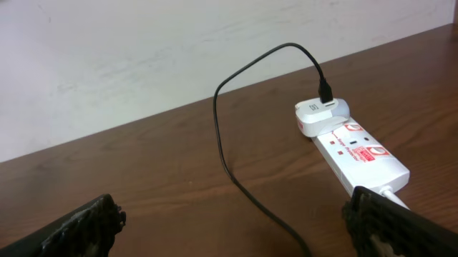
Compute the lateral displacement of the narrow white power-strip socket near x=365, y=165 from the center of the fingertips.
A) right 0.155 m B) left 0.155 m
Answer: A)
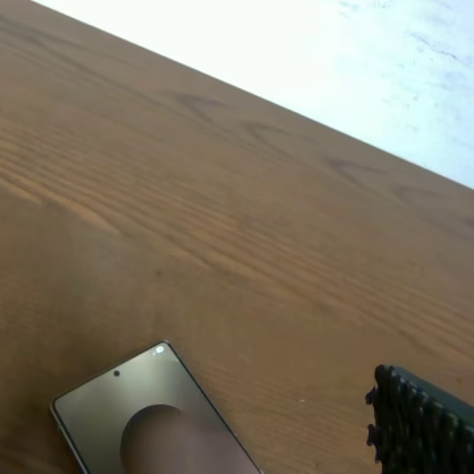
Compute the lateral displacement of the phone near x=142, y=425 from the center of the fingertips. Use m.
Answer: Left 0.016 m
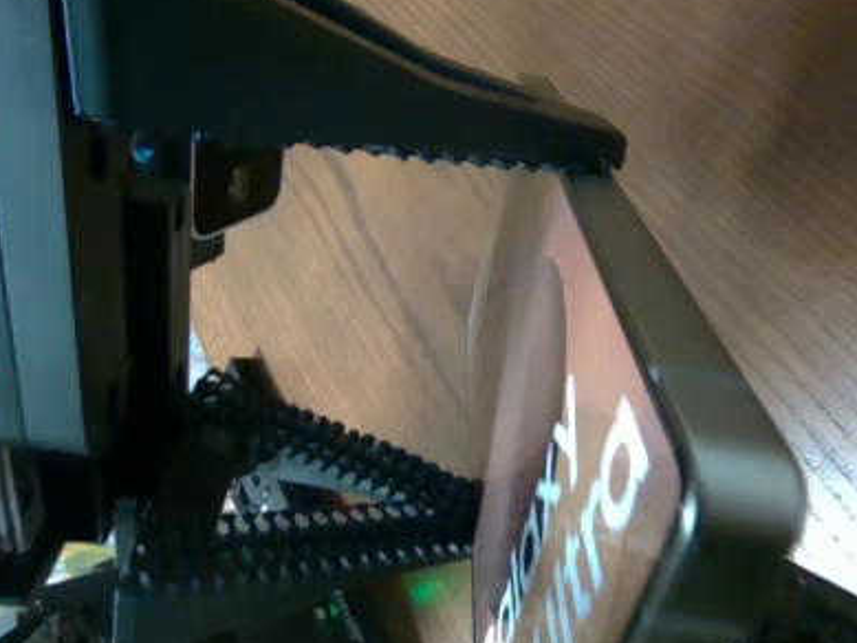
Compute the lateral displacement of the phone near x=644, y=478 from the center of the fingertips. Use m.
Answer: Right 0.020 m
